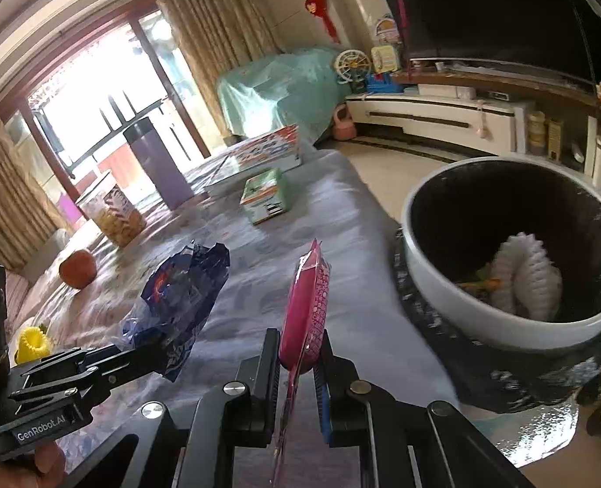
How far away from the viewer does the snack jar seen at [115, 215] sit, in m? That's 0.446 m.
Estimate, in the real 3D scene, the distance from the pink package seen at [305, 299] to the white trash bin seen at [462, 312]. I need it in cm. Best guess: 9.3 cm.
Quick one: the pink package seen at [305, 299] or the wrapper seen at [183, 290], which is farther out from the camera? The more distant is the wrapper.
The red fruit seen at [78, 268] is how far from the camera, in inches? Around 16.4 in.
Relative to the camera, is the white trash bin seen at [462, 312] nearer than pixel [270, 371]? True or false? False.
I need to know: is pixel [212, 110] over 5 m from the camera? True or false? False.
